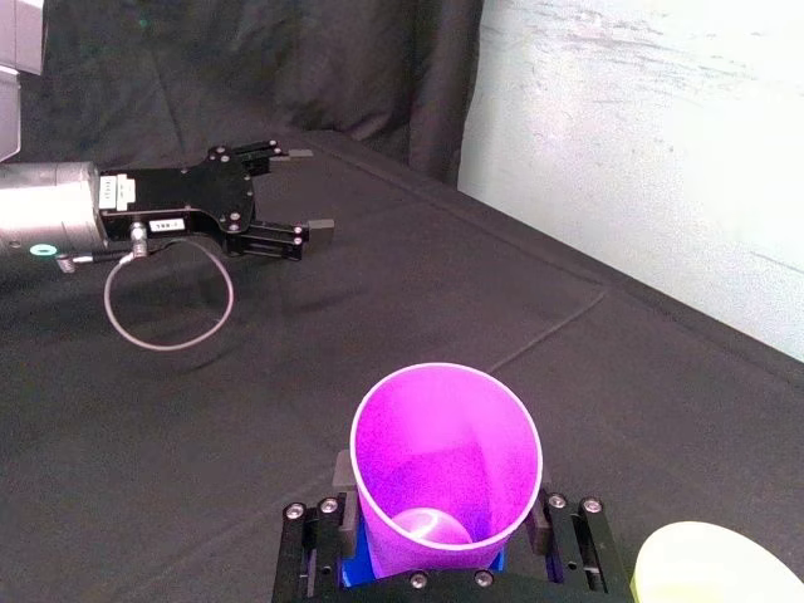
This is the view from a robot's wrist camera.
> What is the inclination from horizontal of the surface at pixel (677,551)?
67°
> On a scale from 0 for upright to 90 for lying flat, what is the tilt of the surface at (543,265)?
90°
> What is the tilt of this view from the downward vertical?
53°
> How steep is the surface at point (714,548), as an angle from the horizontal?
75°
